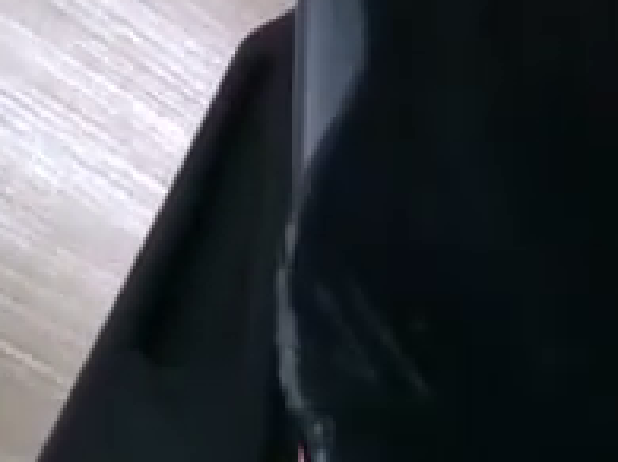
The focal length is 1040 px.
how far apart pixel (96, 191) and pixel (96, 106)
Give it in millimetres. Digits only.
Answer: 30
Say how far pixel (112, 257) is from pixel (36, 245). Give it in millimetres. Digits only.
Answer: 26
Tell me how far into the scene pixel (144, 137) sits, measured from the camera. Give it in millimetres. Digits only.
Answer: 371
Find the distance between pixel (96, 191) and the camera. Give it in millimetres. Digits only.
Answer: 363
Estimate the distance that separates pixel (144, 137) and pixel (147, 200). Give it in millimetres. Digits only.
Answer: 22
Quick one: depth of pixel (112, 257)? Give it in millimetres. Digits only.
Answer: 364
Where along the depth axis is pixel (36, 245), counting from the camera? Give it in millimetres. Digits only.
Answer: 354
Depth reading at pixel (96, 106)? Give it in millimetres. Digits only.
Answer: 365
